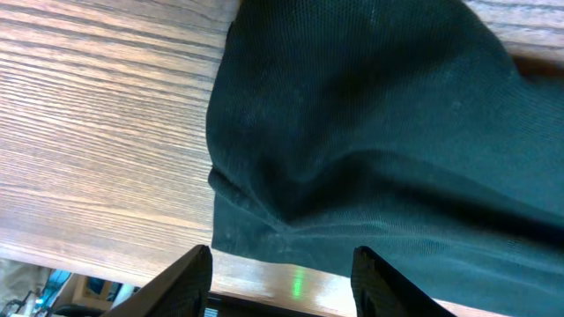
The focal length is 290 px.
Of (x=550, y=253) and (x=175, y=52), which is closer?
(x=175, y=52)

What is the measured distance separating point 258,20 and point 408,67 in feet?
0.161

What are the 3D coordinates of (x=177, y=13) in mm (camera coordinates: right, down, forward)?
(-38, -52, 102)

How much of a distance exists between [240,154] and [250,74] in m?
0.036

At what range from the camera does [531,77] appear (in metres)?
0.095

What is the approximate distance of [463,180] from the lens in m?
0.125

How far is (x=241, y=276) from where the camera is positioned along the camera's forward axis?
0.314 metres

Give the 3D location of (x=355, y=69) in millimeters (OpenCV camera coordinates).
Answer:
(24, -30, 94)

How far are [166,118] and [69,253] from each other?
13.12 inches

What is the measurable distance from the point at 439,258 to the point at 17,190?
1.092 feet

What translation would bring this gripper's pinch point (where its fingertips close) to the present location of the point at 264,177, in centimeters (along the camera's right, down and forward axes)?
(-0.7, -2.6, 3.3)

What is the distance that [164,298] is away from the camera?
60 mm

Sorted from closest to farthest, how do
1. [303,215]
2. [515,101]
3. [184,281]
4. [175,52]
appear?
1. [184,281]
2. [515,101]
3. [175,52]
4. [303,215]

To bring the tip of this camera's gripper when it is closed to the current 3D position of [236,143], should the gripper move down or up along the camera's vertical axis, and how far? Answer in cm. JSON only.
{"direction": "up", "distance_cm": 4.0}

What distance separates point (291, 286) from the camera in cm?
31.1

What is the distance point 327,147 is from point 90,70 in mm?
111

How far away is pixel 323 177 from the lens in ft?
0.424

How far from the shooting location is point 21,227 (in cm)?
31.2

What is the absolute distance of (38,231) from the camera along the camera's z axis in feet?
1.024

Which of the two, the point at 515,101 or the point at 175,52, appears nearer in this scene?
the point at 515,101

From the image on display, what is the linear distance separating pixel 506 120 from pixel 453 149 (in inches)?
0.75

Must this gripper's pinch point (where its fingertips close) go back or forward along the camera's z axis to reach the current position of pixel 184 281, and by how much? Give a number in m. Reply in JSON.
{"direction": "back", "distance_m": 0.025}

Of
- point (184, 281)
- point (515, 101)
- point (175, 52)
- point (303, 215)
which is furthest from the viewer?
point (303, 215)

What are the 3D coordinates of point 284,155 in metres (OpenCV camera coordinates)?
(0.001, -0.002, 0.122)

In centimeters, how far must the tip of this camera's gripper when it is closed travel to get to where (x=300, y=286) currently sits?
23.5

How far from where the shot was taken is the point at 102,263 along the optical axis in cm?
36.9

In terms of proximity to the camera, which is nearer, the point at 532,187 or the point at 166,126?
the point at 532,187
